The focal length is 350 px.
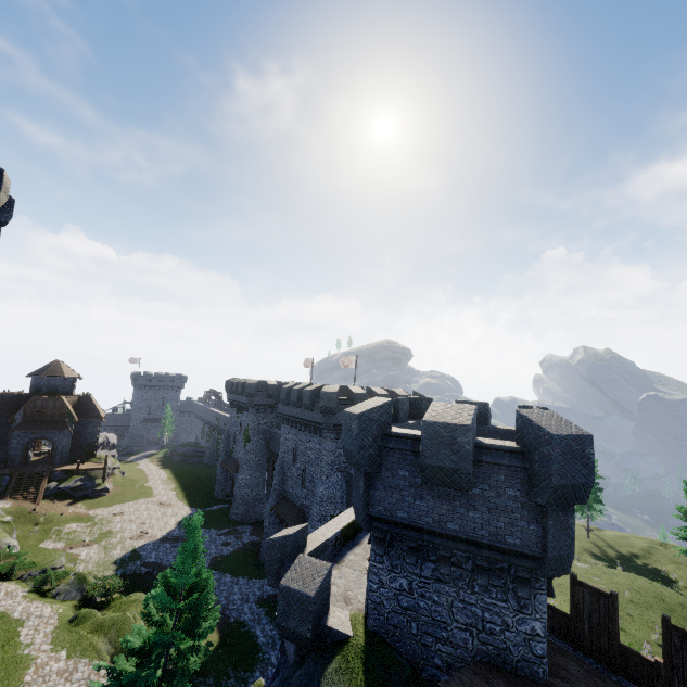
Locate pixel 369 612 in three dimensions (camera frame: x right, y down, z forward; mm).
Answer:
(831, 8616, 10916)

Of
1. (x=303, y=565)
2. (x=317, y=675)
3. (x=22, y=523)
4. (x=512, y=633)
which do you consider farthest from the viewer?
(x=22, y=523)

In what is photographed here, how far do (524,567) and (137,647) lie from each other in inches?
629

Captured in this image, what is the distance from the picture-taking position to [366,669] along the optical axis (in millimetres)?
9606

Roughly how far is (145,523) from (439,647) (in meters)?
40.9

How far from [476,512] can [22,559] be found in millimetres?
34255

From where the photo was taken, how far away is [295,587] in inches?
448

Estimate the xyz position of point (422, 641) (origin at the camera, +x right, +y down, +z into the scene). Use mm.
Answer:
(2326, 8826, 10087)

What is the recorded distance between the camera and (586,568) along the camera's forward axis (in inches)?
1517

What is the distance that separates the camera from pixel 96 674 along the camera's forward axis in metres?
17.7

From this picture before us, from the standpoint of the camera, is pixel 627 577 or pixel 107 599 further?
pixel 627 577

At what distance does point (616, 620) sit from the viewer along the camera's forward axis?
937 cm

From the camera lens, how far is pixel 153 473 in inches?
2328

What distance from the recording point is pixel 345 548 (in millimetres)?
17584

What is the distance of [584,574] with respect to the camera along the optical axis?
121 ft

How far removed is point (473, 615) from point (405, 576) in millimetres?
2027

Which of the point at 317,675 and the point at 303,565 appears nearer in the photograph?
the point at 317,675

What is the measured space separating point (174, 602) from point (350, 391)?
18659mm

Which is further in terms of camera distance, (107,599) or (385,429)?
(107,599)

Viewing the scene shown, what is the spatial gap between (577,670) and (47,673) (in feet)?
79.0

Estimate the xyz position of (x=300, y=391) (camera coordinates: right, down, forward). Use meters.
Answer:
(-4.04, 4.73, 32.39)

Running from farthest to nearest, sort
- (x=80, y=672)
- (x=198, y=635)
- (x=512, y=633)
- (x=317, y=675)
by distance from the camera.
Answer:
(x=80, y=672) → (x=198, y=635) → (x=317, y=675) → (x=512, y=633)

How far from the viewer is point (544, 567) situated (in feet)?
28.2
